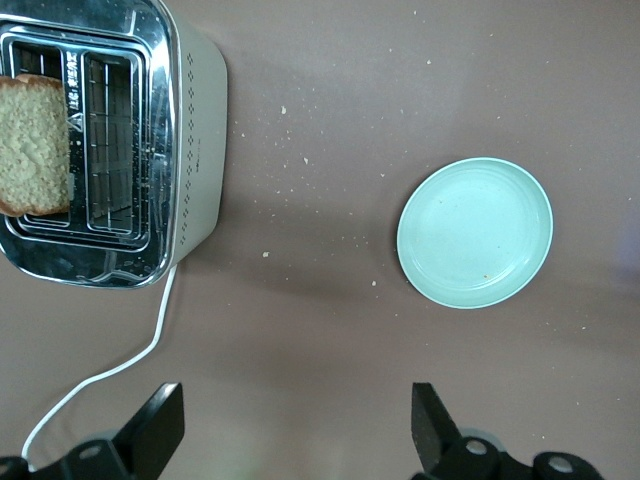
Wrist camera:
> When the blue plate seen at x=476, y=225 is the comparison point, does the slice sit closer to the camera or farther from it?
closer
> Would the slice need to be nudged right or left to be horizontally centred in the image?
right
> Toward which side of the frame must the toaster be moved to get to the blue plate seen at x=476, y=225? Say left or right.
right
